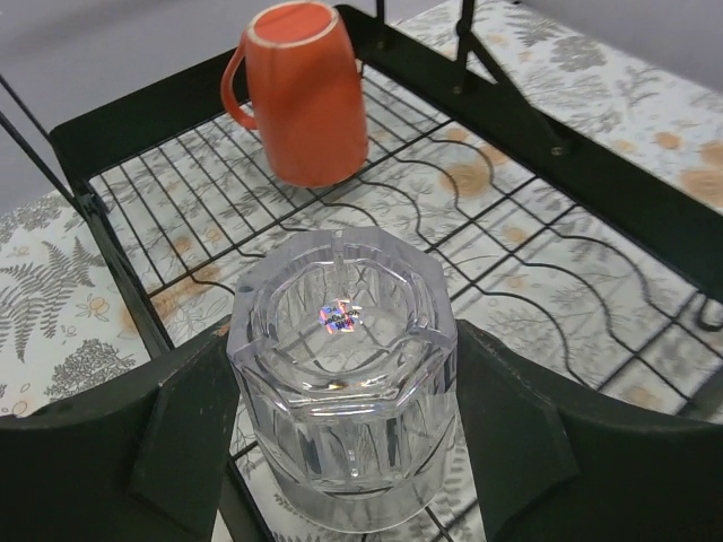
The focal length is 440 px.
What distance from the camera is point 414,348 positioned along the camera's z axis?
12.0 cm

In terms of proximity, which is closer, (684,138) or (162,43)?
(684,138)

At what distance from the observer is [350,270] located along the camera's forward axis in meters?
0.139

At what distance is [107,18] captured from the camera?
360 millimetres

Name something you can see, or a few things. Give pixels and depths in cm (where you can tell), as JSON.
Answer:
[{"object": "clear glass", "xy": [341, 436]}, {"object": "orange mug", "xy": [303, 92], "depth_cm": 27.5}]

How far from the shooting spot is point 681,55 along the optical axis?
0.445 metres

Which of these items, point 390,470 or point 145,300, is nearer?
point 390,470

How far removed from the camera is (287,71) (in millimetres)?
266

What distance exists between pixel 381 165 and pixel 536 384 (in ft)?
1.019

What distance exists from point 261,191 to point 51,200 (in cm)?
19.4

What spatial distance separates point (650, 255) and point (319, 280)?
0.897 feet

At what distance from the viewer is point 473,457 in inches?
4.78

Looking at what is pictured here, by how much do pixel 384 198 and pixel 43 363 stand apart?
0.894 feet

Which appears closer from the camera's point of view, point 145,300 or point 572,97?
point 145,300

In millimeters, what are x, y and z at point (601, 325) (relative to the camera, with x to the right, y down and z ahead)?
(158, 32, 278)

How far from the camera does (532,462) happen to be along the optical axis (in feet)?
0.271

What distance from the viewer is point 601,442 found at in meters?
0.060

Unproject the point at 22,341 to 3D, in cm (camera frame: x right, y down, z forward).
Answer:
(-23.4, 4.7, 31.0)
